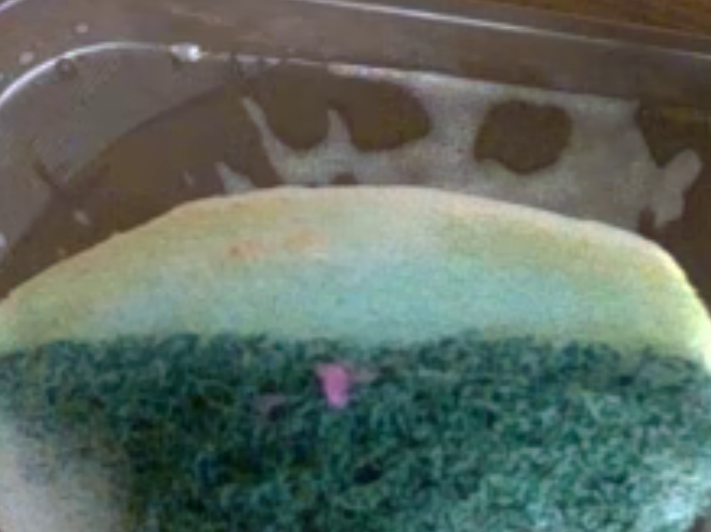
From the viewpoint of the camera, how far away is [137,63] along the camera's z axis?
20.7 cm

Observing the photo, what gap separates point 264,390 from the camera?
0.073 meters

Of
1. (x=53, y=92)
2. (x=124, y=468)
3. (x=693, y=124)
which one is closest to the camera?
(x=124, y=468)

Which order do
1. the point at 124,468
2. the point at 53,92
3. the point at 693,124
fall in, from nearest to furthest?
the point at 124,468
the point at 53,92
the point at 693,124

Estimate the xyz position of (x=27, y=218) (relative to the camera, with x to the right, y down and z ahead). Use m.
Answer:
(-0.062, -0.009, 0.203)

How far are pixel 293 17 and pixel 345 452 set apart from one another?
151mm

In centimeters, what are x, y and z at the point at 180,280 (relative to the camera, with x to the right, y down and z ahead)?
(-1.3, 0.1, 8.0)

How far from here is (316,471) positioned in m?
0.072

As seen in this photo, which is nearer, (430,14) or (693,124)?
(430,14)

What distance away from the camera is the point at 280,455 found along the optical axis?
7.2 cm

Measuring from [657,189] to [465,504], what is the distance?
18.4 cm

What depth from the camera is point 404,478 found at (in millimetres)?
72

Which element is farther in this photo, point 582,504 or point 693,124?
point 693,124

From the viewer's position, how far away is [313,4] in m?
0.207

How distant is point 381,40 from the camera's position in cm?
21.7

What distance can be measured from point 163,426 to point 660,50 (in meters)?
0.183

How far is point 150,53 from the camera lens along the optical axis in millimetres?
208

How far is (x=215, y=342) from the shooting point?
0.249 feet

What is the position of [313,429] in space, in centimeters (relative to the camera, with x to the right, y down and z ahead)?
(-0.3, 1.1, 7.2)

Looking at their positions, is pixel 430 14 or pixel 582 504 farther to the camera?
pixel 430 14

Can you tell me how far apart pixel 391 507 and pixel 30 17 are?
14.8cm

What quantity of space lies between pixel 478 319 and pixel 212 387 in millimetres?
20
